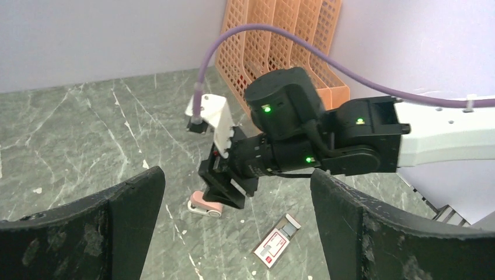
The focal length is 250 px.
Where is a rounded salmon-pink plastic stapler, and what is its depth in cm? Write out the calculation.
Position in the image: (201, 207)
Endpoints: (189, 200), (222, 208)
Apparent size = sqrt((222 - 189)**2 + (208 - 200)**2) = 34 px
Actual size ~ 6.2 cm
Depth = focal length * actual size / apparent size = 250 * 6.2 / 34 = 45.6 cm
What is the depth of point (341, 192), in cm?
10.3
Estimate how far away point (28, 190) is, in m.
0.424
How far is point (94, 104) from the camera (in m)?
0.582
